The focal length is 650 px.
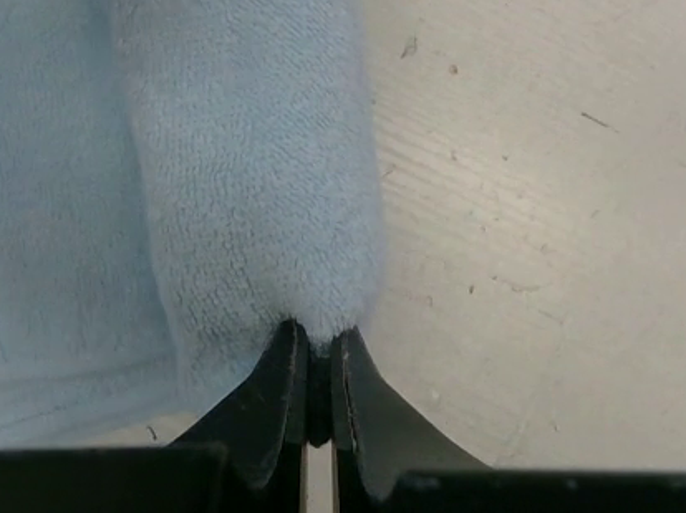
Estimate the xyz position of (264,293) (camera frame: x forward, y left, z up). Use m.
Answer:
(0.138, 0.017, -0.008)

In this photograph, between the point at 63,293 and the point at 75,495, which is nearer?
the point at 75,495

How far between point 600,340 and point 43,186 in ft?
0.57

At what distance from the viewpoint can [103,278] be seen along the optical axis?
179 millimetres

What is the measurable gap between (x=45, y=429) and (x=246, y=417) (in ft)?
0.40

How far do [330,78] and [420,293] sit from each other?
83 mm

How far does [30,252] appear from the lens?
176mm

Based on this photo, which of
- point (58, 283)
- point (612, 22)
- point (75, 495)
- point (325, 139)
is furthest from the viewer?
point (612, 22)

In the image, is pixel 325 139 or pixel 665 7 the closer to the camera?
pixel 325 139

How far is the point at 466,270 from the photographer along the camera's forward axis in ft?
0.68

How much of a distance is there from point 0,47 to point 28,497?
0.561 feet

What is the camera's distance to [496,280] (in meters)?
0.21

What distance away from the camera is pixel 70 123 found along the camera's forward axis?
0.17 meters

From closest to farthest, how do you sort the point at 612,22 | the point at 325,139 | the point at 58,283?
1. the point at 325,139
2. the point at 58,283
3. the point at 612,22

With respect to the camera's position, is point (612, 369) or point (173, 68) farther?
point (612, 369)

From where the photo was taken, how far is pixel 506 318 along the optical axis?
0.683 feet

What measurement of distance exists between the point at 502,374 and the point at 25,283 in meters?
0.14

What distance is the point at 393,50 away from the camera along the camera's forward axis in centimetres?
19.9

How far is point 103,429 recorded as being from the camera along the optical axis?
0.620 ft

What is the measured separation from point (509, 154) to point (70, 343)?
0.467 ft

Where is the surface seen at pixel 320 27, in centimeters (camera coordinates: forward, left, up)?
(14.4, 0.5, 5.1)

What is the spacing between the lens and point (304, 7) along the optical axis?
0.469 feet

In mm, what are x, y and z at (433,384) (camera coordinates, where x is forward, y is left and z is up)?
(206, -28, -41)
